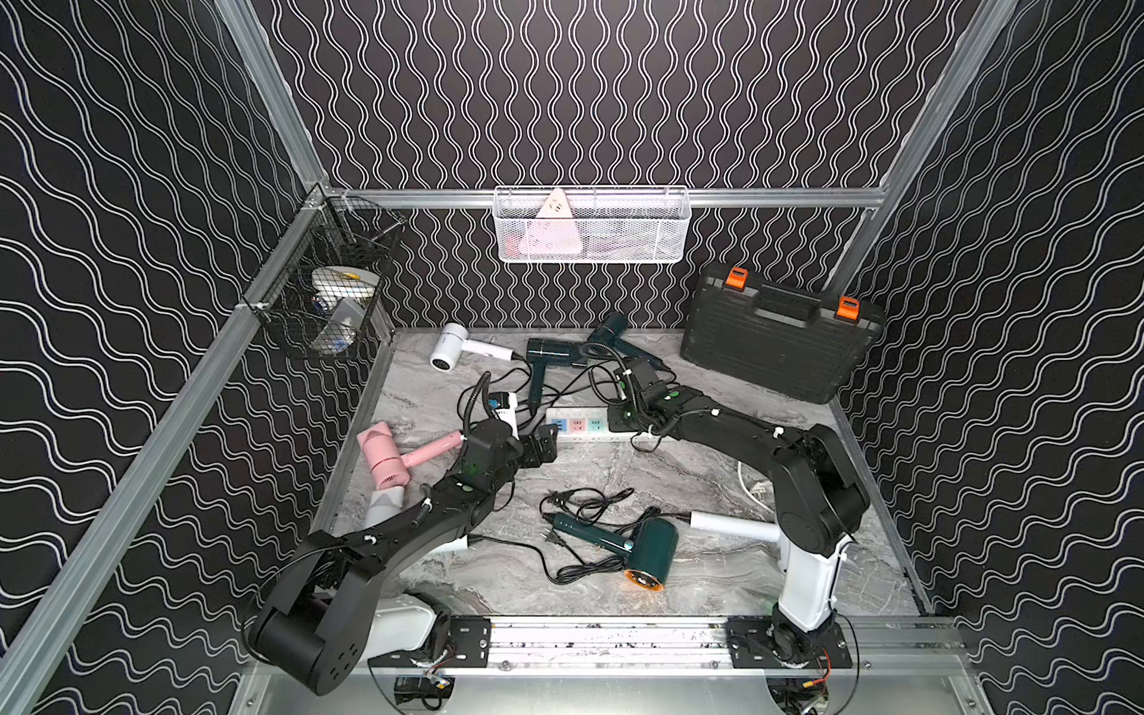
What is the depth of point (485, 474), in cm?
67.0
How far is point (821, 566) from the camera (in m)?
0.54
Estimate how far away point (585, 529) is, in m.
0.87
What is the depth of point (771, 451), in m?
0.53
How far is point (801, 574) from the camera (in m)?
0.59
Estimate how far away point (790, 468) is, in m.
0.50
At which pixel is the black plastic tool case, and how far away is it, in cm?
(803, 346), 95.2 cm
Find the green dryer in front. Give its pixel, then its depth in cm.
(650, 550), 81.5 cm
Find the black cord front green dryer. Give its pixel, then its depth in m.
(596, 503), 0.878 m
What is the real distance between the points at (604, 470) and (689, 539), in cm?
21.9
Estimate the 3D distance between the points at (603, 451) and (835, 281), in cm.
72.5
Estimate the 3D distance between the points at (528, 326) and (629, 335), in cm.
28.7
